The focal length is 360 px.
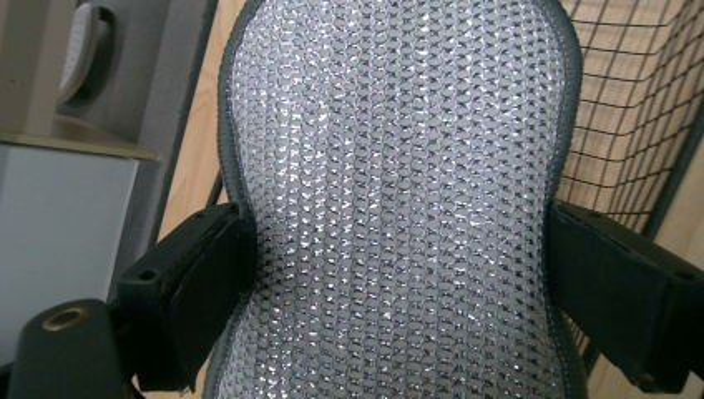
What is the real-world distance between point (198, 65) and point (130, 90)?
1.062 feet

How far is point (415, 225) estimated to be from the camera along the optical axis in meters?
0.081

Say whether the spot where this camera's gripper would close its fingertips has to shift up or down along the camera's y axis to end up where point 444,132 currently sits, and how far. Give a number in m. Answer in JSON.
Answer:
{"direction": "up", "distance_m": 0.022}

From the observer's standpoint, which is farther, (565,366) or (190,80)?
(190,80)

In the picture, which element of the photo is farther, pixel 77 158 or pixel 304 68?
pixel 77 158

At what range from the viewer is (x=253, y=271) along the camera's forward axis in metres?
0.085

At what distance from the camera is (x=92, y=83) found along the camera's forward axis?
4.556 ft

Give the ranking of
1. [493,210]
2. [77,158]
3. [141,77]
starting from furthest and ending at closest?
[141,77]
[77,158]
[493,210]

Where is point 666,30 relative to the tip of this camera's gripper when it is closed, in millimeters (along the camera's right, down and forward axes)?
(140, -88, 58)

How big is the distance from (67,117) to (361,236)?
5.612 ft

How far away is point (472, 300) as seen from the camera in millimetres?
81

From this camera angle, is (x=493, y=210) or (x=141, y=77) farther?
(x=141, y=77)

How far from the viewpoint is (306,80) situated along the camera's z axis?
3.20 inches

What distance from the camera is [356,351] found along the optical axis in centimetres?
8.1

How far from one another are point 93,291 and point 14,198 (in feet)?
1.468

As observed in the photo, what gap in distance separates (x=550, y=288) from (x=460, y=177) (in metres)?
0.034

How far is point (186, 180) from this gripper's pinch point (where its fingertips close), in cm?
27.5

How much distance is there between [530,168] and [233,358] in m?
0.081

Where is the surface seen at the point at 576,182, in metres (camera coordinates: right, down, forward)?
(0.118, -0.009, 0.188)

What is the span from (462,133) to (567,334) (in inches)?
2.05

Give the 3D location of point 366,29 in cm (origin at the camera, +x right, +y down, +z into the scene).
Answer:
(0.3, -3.8, 8.1)

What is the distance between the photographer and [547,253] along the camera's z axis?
0.083 metres

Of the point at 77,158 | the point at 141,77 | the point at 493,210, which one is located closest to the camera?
the point at 493,210

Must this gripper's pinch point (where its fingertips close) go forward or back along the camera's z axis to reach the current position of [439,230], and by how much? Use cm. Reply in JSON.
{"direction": "back", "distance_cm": 3.3}

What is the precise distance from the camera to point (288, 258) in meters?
0.083

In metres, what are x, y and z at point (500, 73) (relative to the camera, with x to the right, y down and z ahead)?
(0.033, -0.028, 0.079)

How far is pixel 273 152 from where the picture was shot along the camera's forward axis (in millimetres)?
83
